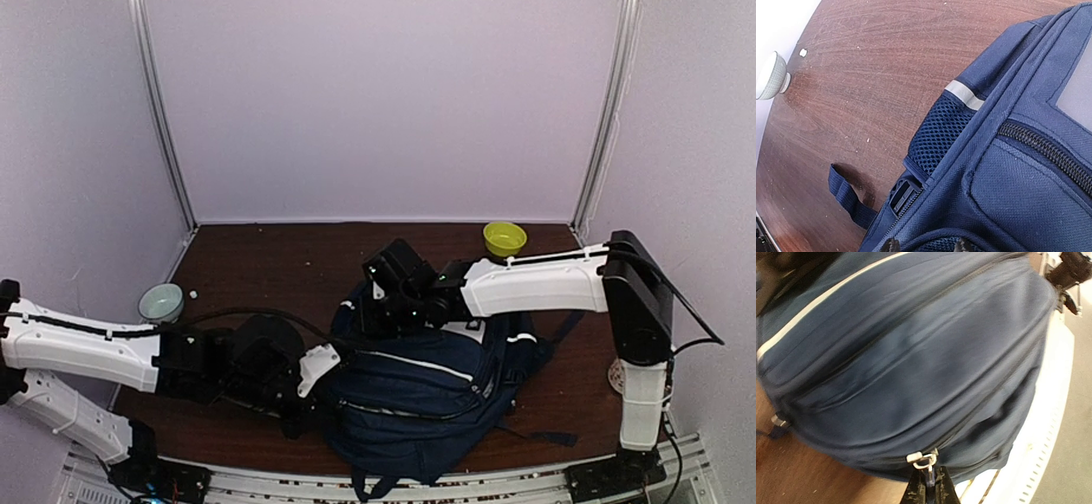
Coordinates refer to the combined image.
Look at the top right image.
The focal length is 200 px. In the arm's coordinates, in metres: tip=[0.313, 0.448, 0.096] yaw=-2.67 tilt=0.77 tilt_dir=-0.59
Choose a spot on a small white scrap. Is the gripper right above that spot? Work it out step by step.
Small white scrap: pixel (802, 52)
Going straight down, the gripper lands at: (931, 244)
Offset right in the picture ~ -0.319 m
Offset up in the picture ~ 0.303 m
Picture right, in the arm's axes = (cos(yaw), sin(yaw)) = (cos(-2.67), sin(-2.67)) = (-0.891, -0.454)
Picture up, in the arm's axes = (-sin(yaw), cos(yaw)) = (0.454, -0.891)
Move = offset right * picture right + offset up * picture up = -0.319 * (-0.891, -0.454) + 0.303 * (0.454, -0.891) = (0.422, -0.125) m
Goal = tip + move = (0.313, 0.448) + (0.422, -0.125) = (0.735, 0.323) m
Distance to move = sqrt(0.422**2 + (-0.125)**2) = 0.440 m
Lined up (within 0.02 m)? 0.440 >= 0.02, so no
